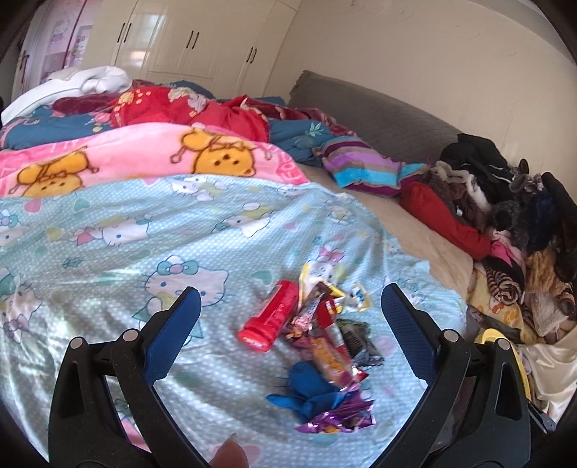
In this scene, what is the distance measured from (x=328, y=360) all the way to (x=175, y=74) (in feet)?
8.85

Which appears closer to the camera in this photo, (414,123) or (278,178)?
(278,178)

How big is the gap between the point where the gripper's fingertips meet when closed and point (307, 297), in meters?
0.12

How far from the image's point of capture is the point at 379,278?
0.36 metres

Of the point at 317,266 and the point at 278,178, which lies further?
the point at 278,178

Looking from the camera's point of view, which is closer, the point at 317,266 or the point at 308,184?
the point at 317,266

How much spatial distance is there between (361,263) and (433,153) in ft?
4.49

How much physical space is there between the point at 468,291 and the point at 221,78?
9.745 feet

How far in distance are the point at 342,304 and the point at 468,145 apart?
124.1 centimetres

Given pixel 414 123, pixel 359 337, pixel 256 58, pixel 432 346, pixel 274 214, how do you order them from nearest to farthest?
pixel 432 346
pixel 359 337
pixel 274 214
pixel 414 123
pixel 256 58

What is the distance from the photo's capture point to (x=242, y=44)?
1.93 m

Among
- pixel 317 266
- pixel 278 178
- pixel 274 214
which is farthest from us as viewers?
pixel 278 178

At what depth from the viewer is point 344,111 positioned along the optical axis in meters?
1.64

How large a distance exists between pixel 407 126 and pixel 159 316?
1.77 meters

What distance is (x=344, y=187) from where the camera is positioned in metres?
0.77

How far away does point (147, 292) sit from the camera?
0.631 ft

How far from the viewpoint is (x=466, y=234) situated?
2.387 feet

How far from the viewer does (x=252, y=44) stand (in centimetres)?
199.7

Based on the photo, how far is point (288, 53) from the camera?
86.19 inches

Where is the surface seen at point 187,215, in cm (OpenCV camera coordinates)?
(-15.8, -2.3, 32.4)

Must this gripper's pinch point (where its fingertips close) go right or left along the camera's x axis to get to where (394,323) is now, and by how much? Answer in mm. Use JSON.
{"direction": "right", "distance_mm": 52}

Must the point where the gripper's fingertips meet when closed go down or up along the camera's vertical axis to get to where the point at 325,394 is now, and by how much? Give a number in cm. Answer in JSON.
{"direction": "down", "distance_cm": 10.3}

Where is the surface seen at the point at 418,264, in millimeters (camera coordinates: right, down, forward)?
(285, 77, 422)

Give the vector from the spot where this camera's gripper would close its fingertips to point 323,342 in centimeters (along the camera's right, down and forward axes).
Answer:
(3.4, 7.4, 6.1)

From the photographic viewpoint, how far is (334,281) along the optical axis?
32.8 cm

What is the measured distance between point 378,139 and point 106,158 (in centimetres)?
166.6

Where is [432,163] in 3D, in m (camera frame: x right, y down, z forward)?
(0.726, -0.332, 0.906)
